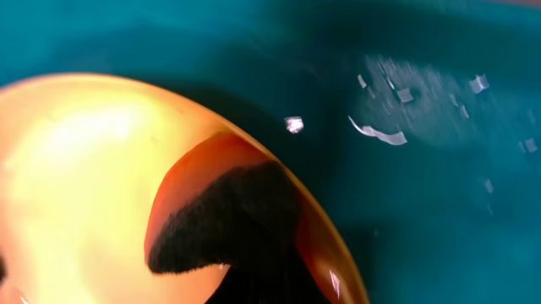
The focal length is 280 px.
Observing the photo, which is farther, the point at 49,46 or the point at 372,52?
the point at 49,46

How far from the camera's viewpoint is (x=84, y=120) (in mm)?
107

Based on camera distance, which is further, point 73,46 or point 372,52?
point 73,46

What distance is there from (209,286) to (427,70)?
11.4 centimetres

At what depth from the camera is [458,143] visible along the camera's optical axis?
0.275 ft

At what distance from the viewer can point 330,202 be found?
0.10 meters

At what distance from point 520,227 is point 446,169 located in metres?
0.03

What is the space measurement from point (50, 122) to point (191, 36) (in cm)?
7.0

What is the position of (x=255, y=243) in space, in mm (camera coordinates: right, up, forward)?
(-3, -24, 72)

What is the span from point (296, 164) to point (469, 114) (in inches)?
2.16

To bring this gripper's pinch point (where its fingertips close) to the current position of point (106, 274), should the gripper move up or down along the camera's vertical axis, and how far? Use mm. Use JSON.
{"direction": "down", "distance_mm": 22}

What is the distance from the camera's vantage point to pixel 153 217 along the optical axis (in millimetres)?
111

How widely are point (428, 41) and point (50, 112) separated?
138mm

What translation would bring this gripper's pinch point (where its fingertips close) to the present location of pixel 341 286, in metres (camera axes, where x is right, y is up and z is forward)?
(0.027, -0.015, 0.005)

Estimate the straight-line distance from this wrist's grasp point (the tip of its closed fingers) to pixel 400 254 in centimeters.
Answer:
4.6

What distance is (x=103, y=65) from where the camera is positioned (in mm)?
103

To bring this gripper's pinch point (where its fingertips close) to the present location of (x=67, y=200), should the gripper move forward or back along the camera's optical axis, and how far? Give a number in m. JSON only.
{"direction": "forward", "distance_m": 0.025}

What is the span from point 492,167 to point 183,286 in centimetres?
12.3

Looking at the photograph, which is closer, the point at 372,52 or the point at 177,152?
the point at 372,52

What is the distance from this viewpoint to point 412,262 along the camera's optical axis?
0.10 metres

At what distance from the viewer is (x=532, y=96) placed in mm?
78

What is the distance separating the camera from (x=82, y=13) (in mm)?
100

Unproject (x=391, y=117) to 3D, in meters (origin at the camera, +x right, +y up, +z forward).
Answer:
(0.039, 0.010, 0.086)

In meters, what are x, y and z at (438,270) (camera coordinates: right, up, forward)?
(0.058, -0.041, 0.093)

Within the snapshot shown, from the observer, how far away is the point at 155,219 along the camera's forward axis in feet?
0.35
